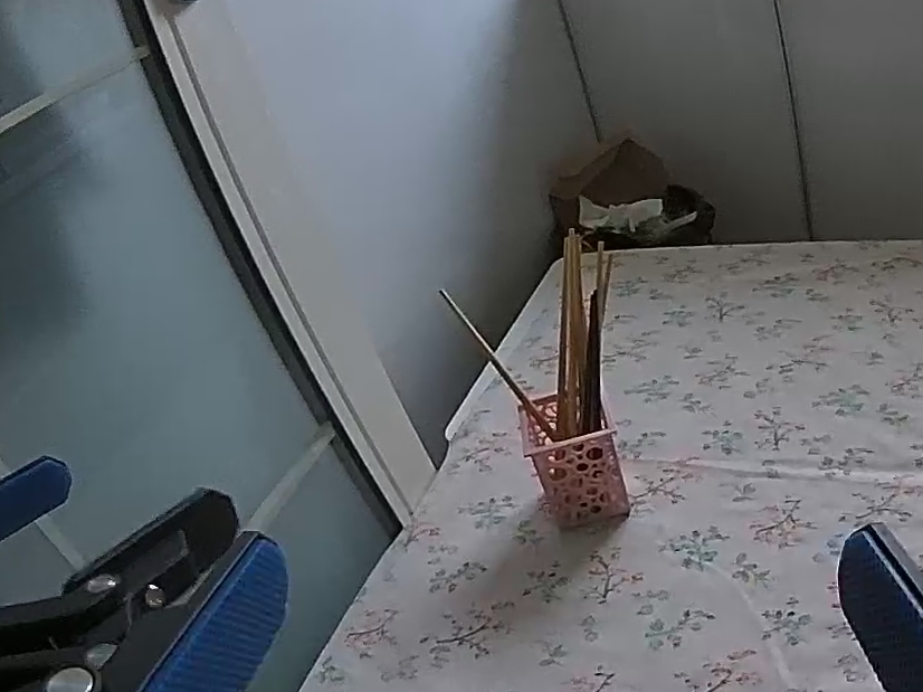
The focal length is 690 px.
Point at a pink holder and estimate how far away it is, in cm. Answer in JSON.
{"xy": [579, 473], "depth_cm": 56.9}
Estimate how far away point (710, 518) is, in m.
0.569
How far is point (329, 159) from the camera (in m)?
0.729
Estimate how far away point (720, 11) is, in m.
1.081
